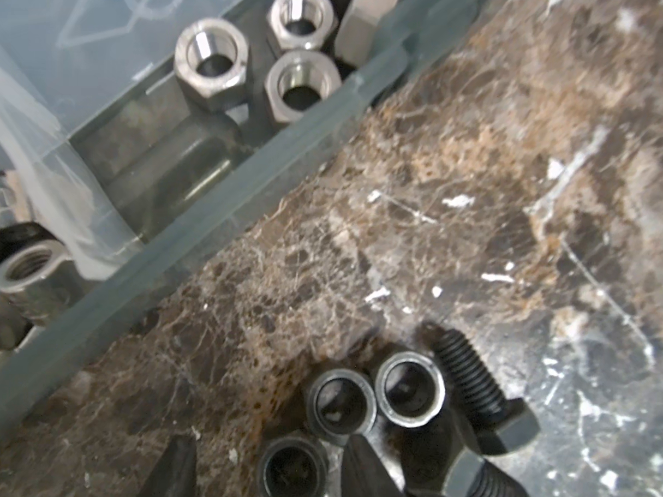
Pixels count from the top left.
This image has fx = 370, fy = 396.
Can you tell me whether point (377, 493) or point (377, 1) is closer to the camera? point (377, 493)
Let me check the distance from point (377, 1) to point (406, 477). 5.1 in
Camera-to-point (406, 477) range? 4.4 in
